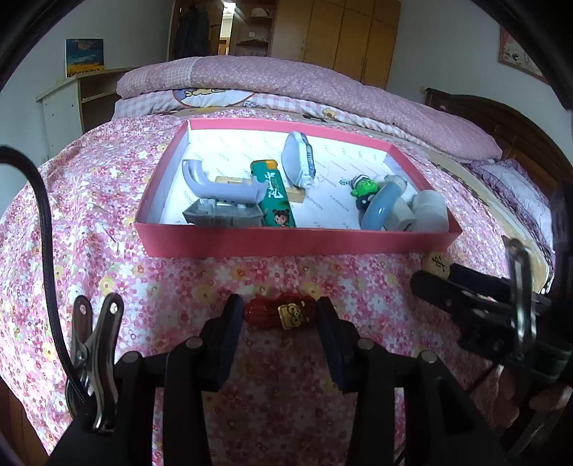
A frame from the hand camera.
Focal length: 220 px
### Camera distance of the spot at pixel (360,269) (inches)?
The z-distance from the camera to the spot at pixel (360,269) is 6.0 in.

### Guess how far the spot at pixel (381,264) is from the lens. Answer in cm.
In camera coordinates, the spot at pixel (381,264) has a depth of 16.0 cm.

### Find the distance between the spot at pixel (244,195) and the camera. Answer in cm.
In this image, the depth of the spot at pixel (244,195) is roughly 15.1 cm.

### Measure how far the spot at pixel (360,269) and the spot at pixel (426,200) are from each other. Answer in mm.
Measured point to point, the spot at pixel (360,269) and the spot at pixel (426,200) are 106 mm apart.

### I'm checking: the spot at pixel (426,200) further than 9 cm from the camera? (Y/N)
Y

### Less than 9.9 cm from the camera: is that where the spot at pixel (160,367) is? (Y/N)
Y

